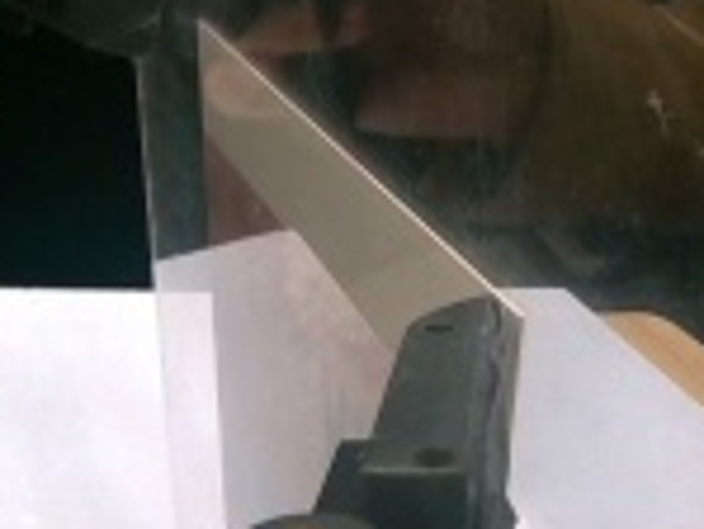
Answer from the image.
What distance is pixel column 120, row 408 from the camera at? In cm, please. approx. 51.7 cm
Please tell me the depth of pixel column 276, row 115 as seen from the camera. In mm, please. approx. 192 mm
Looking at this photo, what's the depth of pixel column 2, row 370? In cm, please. approx. 52.9 cm
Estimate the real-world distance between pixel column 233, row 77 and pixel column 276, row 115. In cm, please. approx. 2.0 cm
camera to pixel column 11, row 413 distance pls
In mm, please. approx. 498 mm
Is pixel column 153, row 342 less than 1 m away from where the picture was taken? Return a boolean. true
